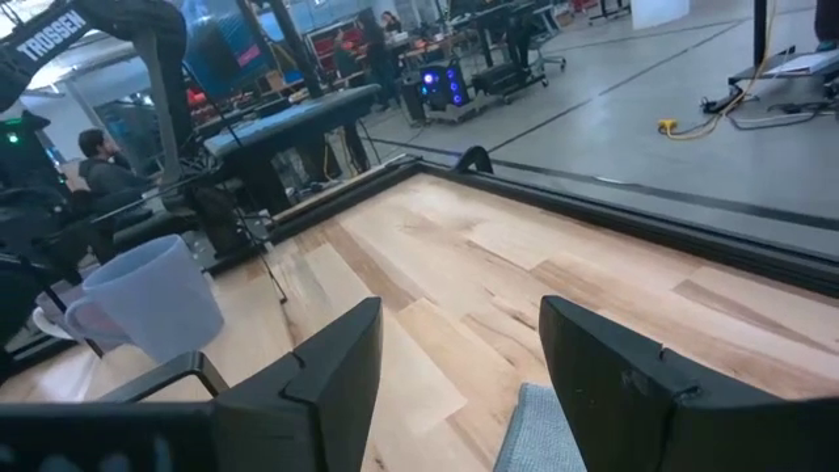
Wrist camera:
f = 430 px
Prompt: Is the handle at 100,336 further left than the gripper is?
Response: yes

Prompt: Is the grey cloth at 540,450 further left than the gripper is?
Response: no

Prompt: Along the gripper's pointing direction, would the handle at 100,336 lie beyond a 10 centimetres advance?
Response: yes

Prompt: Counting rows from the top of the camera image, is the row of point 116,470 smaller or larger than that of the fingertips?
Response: larger

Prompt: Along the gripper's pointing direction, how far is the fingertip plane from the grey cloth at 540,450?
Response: about 8.4 centimetres

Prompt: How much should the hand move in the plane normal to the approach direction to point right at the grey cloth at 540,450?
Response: 5.7 centimetres to the right; 13.8 centimetres down

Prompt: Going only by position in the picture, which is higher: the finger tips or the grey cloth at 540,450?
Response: the finger tips

